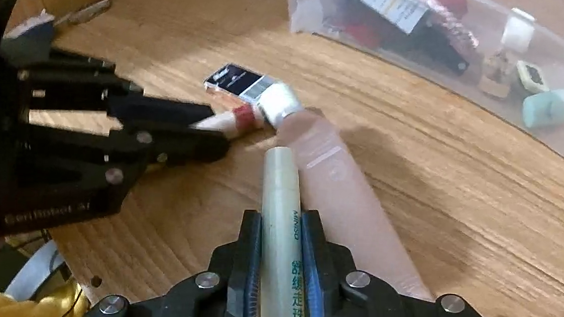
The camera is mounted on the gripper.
<question>Give the pale green tube's coordinates in the camera frame, in centimetres, with axes x right, y down, z forward.</question>
<answer>[0.2, 4.2, 10.6]</answer>
